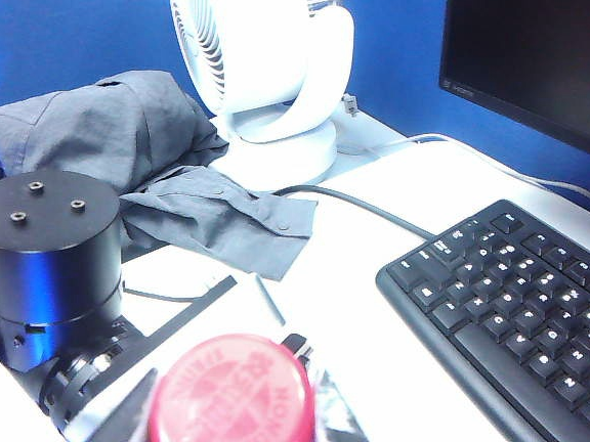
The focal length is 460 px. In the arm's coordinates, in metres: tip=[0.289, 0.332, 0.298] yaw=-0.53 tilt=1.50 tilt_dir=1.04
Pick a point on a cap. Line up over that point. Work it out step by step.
Cap: at (230, 389)
Going straight down, the gripper lands at: (237, 376)
Error right in the image ≈ 0.001 m
Error up in the image ≈ -0.009 m
Image right, in the arm's axes = (cos(yaw), sin(yaw)) = (cos(-0.53), sin(-0.53)) = (0.863, -0.506)
Image up, in the arm's axes = (-sin(yaw), cos(yaw)) = (0.506, 0.863)
Move = error right × image right + error up × image up = 0.001 × (0.863, -0.506) + (-0.009) × (0.506, 0.863) = (-0.004, -0.008) m
New position = tip + move = (0.289, 0.332) + (-0.004, -0.008) = (0.285, 0.324) m
Distance to move = √((-0.004)² + (-0.008)²) = 0.009 m
Lined up before the move (within 0.02 m)? 0.009 < 0.02, so yes
